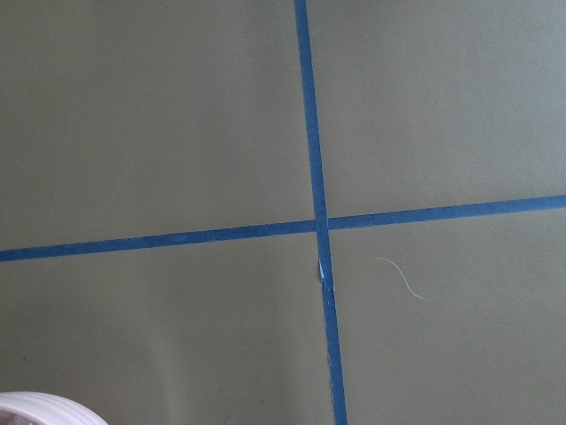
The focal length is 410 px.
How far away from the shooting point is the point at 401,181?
1.115ft

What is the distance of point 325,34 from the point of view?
0.352 m

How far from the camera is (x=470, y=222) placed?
33.4cm

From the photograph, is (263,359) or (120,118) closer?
(263,359)

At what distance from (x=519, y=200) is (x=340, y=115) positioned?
161mm

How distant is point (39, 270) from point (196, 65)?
22.6cm

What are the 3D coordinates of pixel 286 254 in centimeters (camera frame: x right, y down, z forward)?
(0.2, 3.6, 34.2)

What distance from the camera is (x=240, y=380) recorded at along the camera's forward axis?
0.338 m

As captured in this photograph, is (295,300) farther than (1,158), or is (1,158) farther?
(1,158)

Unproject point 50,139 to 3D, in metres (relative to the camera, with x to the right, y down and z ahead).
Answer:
(-0.208, -0.064, 0.363)

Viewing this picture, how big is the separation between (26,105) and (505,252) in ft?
1.418

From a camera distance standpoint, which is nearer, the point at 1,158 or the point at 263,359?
the point at 263,359

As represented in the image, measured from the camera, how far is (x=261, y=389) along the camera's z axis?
0.336 metres

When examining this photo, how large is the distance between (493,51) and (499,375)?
0.265 metres

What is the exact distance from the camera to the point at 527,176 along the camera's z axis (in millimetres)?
333

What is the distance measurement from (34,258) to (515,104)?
0.430 metres

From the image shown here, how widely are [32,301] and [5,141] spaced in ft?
0.477

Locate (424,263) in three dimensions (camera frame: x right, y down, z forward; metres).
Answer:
(0.114, 0.043, 0.334)

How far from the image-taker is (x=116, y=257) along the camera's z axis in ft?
1.156

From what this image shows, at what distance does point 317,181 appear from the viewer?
0.344m

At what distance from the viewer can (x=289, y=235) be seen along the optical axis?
343 mm
